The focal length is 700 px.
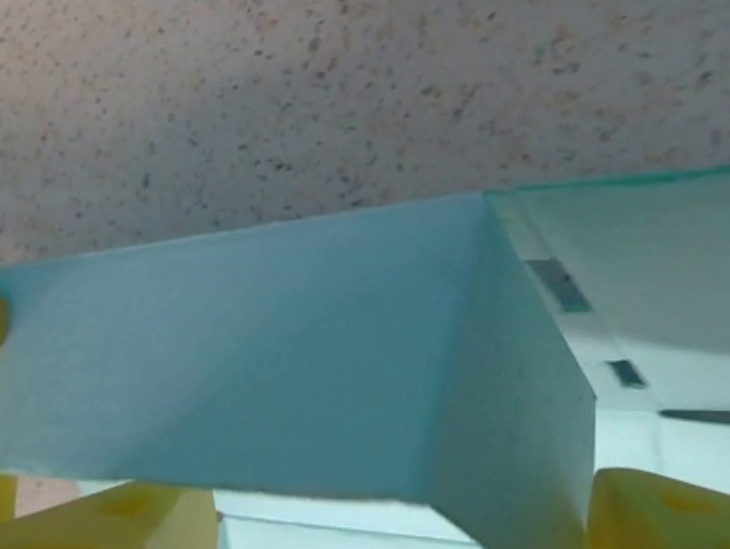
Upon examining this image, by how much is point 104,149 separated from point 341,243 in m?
0.210

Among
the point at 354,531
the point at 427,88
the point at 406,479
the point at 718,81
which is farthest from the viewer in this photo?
the point at 354,531

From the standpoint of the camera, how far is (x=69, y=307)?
111mm

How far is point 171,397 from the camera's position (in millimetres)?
86

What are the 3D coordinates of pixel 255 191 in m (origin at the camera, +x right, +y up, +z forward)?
(-0.036, 0.027, 0.230)

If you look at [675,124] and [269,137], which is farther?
[269,137]

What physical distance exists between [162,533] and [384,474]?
0.029 metres

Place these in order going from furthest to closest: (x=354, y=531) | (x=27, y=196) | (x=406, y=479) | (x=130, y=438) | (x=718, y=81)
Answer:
(x=27, y=196), (x=354, y=531), (x=718, y=81), (x=130, y=438), (x=406, y=479)

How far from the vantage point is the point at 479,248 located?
76 mm

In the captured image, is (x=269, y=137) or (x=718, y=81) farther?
(x=269, y=137)

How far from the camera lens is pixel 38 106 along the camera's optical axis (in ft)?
0.951

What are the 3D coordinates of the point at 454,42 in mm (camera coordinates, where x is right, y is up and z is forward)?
(24, 63, 188)

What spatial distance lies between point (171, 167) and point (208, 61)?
0.131 ft

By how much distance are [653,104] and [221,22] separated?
144mm

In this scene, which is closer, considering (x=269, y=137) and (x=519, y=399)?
(x=519, y=399)

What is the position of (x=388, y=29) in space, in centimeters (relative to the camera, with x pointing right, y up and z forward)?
(0.7, 7.1, 19.9)

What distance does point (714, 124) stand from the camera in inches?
6.13

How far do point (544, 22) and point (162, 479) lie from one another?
0.146m

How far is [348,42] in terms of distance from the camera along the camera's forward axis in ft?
0.678

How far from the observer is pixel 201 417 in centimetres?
8.1

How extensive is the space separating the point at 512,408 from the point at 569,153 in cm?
11.0

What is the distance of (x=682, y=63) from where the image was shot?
15.8 cm

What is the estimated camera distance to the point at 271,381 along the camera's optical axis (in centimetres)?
7.8
